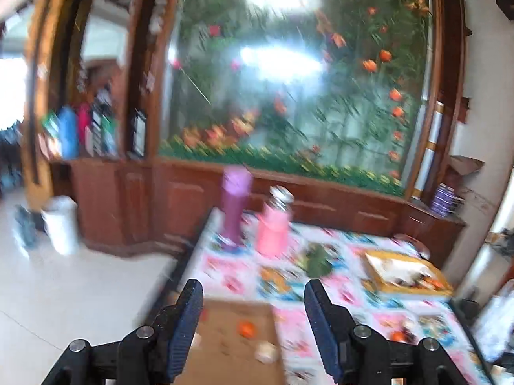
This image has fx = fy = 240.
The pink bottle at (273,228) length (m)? Roughly 0.201 meters at its longest.
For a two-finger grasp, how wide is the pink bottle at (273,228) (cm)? Best guess: 8.2 centimeters.
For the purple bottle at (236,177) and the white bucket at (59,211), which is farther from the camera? Looks like the white bucket.
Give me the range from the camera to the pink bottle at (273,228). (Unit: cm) Looks like 63.6 centimeters.
